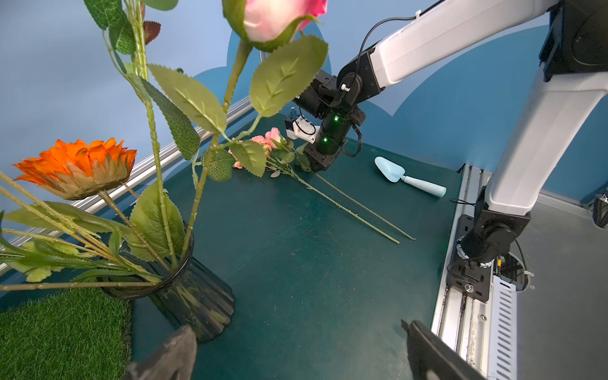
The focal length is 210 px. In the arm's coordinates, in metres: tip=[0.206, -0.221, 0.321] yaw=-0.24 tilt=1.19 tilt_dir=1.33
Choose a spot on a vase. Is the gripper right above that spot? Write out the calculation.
Vase: pixel (193, 297)
Going straight down, the gripper lands: below the image
Gap right in the image: about -0.140 m
Gap up in the image: about 0.074 m
Image right, in the arm's axes = (cos(yaw), sin(yaw)) = (cos(-0.24), sin(-0.24)) = (0.971, -0.238)
Image up, in the arm's axes = (-sin(yaw), cos(yaw)) = (0.238, 0.971)
Move = gap right * image right + gap up * image up = -0.140 * (0.971, -0.238) + 0.074 * (0.238, 0.971) = (-0.118, 0.105) m
Goal = tip + move = (0.206, -0.221) + (-0.118, 0.105) = (0.088, -0.116) m
Length of the move = sqrt((-0.118)^2 + 0.105^2) = 0.158 m
Lined up (within 0.02 m)? 0.158 >= 0.02, so no
